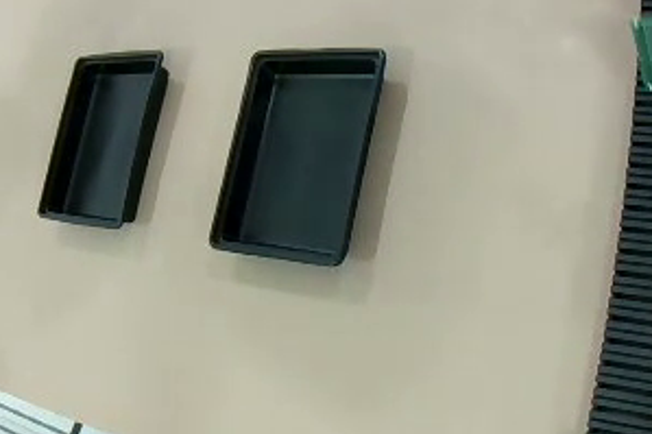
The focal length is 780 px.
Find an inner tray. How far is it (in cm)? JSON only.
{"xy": [107, 125], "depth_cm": 84.1}
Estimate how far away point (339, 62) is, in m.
0.672
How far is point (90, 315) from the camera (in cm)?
79.9
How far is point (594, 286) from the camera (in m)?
0.547
